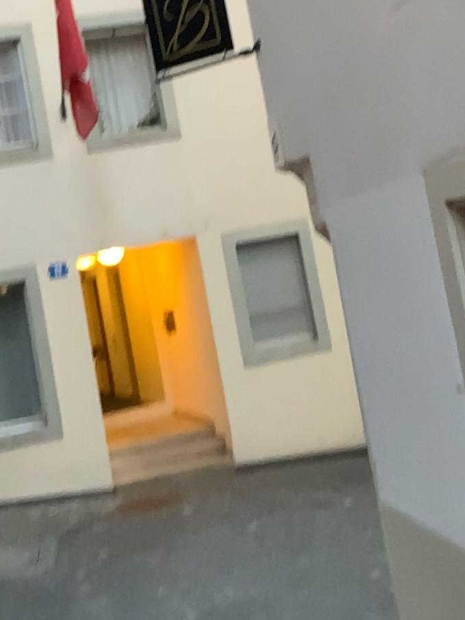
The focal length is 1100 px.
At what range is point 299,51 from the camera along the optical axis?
4.75 m

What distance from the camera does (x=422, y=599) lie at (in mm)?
4458

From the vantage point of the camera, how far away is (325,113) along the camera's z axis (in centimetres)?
454

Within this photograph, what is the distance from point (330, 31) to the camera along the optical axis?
4.25 m

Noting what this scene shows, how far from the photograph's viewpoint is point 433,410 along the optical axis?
13.1 feet

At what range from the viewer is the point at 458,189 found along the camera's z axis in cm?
329

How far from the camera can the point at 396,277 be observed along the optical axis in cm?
400
